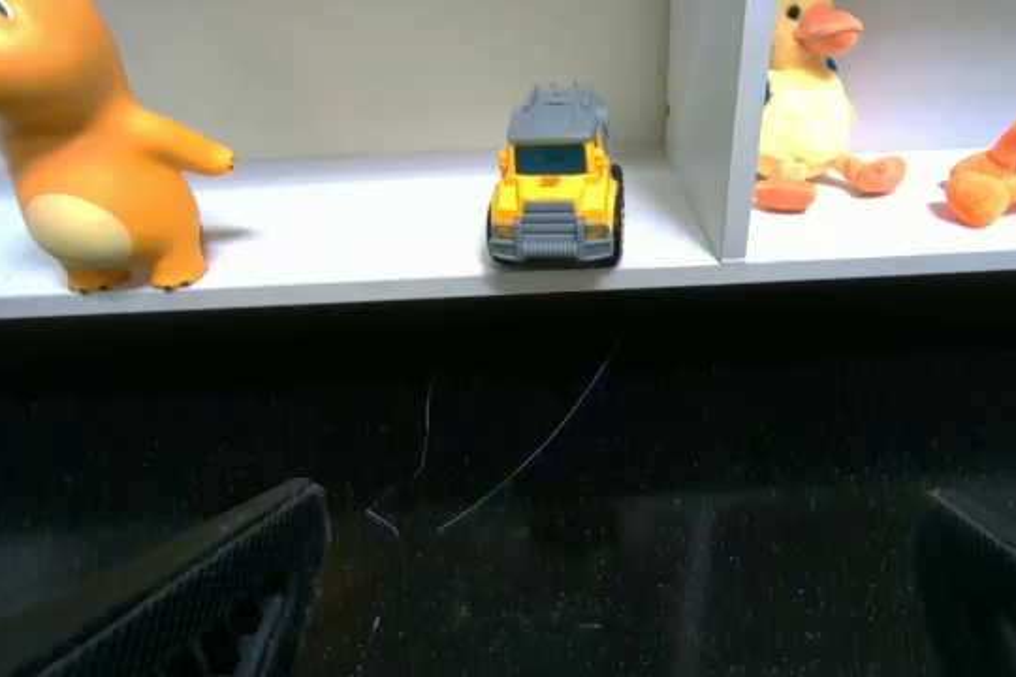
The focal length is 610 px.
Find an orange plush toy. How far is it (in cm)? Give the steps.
Pixel: (98, 157)
Endpoints: (113, 40), (113, 284)
Span in the image = 284 - 40 = 244 px
Physical span: about 10.7 cm
Distance = focal length * physical span / span in the image = 610 * 10.7 / 244 = 26.8 cm
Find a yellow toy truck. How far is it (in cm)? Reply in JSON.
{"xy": [554, 219], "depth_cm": 26.6}
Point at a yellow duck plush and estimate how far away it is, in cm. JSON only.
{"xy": [809, 115], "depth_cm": 34.0}
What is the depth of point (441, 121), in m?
0.45
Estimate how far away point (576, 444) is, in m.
0.34
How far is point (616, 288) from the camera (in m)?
0.30
